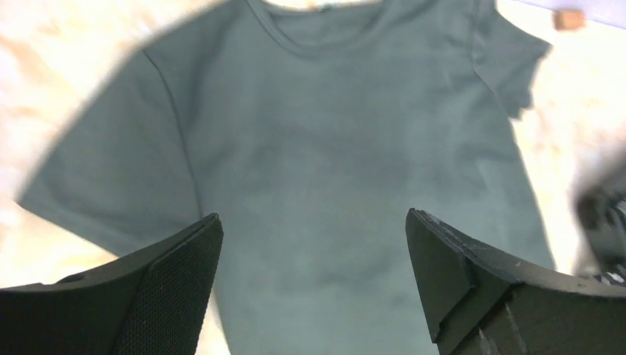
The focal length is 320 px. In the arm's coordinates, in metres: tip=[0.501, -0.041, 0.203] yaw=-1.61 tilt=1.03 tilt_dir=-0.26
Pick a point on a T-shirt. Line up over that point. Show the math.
T-shirt: at (332, 148)
Where the gripper would land: (257, 217)
Error right in the image ~ 0.078 m
Error up in the image ~ 0.074 m
Image right, in the arm's axes = (cos(yaw), sin(yaw)) = (cos(-1.61), sin(-1.61)) = (-0.039, -0.999)
Image up, in the arm's axes = (-sin(yaw), cos(yaw)) = (0.999, -0.039)
Move = error right * image right + error up * image up = 0.078 * (-0.039, -0.999) + 0.074 * (0.999, -0.039) = (0.071, -0.081) m
Target = tip + move = (0.501, -0.041) + (0.071, -0.081) = (0.572, -0.122) m
Length of the move = sqrt(0.071**2 + (-0.081)**2) = 0.108 m
Already lined up (within 0.02 m)? 0.108 >= 0.02, so no
